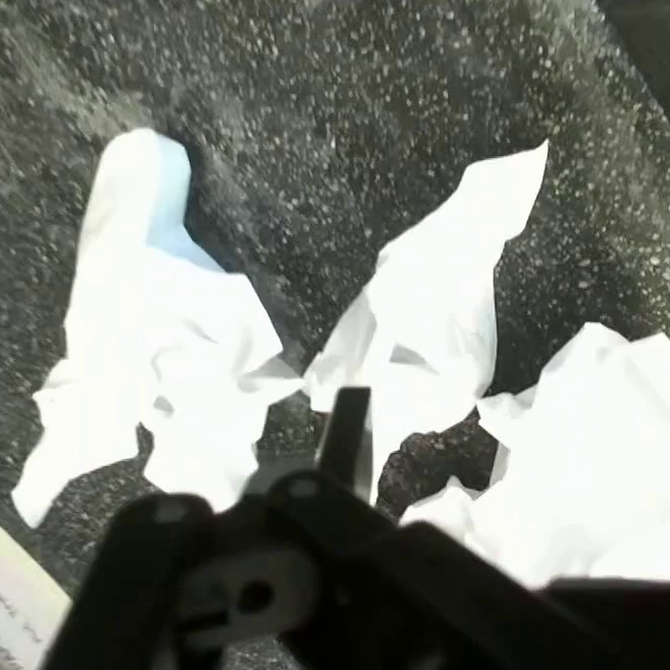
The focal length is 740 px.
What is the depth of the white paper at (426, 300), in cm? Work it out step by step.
Physical size ~ 6.3 cm
Edges: (375, 269), (496, 344)
Size in the image = sqrt((496 - 375)**2 + (344 - 269)**2) = 142 px
Depth = focal length * physical size / size in the image = 740 * 6.3 / 142 = 32.8 cm
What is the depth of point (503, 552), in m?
0.353
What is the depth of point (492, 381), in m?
0.358
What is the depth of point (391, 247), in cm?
32.1
